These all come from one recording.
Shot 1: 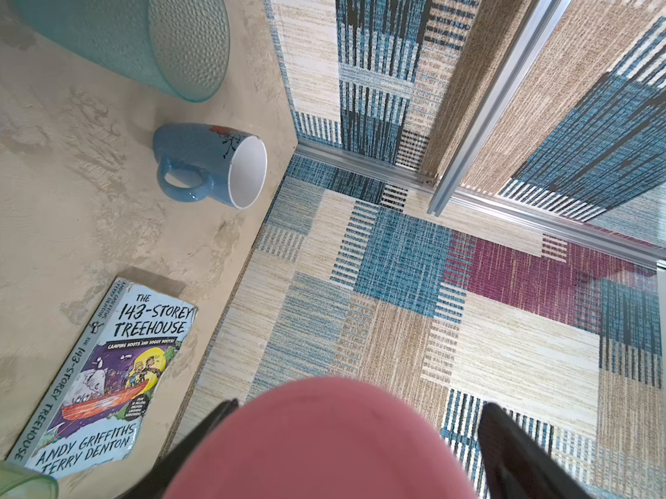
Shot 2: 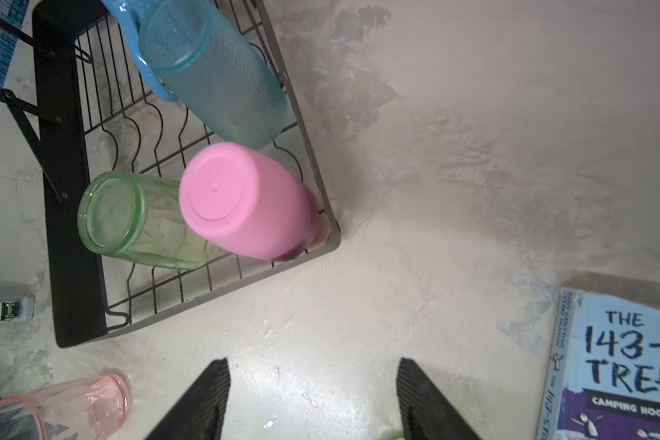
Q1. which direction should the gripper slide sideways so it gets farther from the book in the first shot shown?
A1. right

